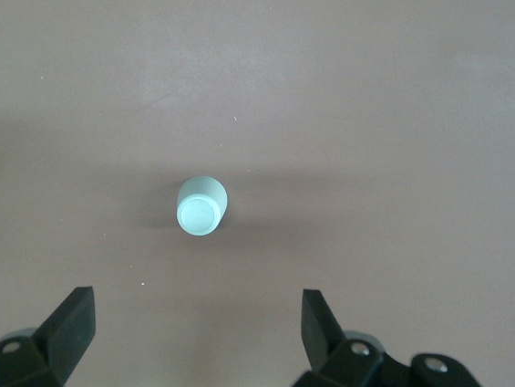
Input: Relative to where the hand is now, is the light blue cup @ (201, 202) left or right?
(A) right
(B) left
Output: B
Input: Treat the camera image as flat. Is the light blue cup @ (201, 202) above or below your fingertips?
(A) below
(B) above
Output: B
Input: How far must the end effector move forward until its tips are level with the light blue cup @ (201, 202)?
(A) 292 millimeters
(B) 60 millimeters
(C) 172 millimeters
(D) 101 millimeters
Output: A
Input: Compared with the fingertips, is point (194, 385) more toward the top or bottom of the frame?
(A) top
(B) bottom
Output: B
